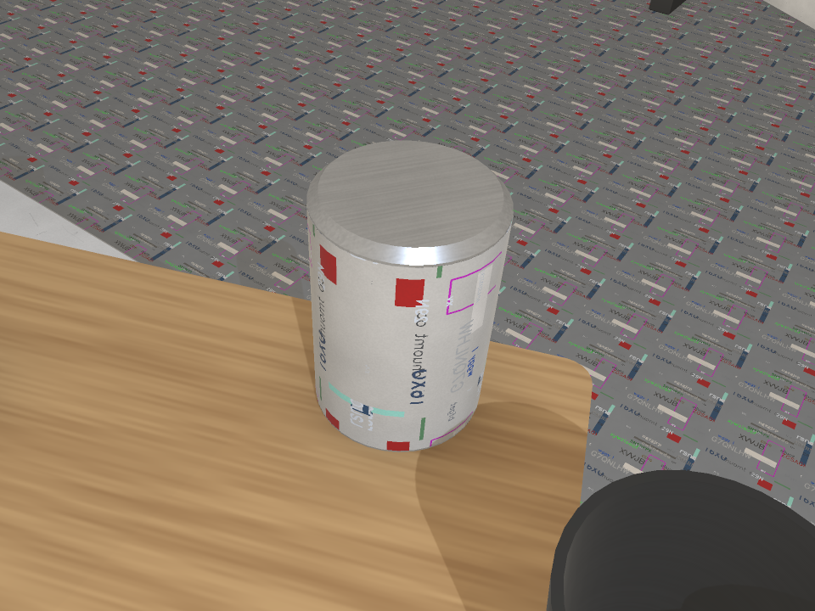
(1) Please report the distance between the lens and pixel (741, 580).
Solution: 20.6 cm
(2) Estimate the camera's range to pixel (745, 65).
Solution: 276.6 cm
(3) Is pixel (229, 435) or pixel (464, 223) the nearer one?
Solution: pixel (464, 223)
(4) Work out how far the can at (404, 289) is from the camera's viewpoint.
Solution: 24.5 cm
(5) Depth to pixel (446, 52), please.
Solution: 271.4 cm
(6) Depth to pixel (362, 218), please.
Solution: 24.8 cm
